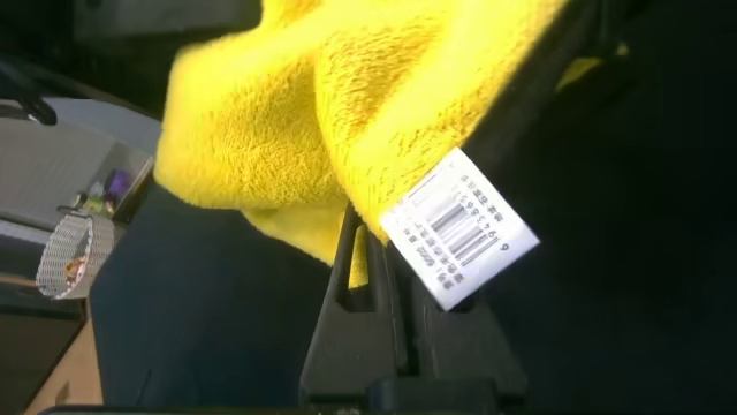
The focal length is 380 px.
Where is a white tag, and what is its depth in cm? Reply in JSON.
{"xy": [461, 226], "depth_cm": 7.7}
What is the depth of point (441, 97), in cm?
9.0
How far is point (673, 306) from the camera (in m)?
0.14
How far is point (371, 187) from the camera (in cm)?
9.1
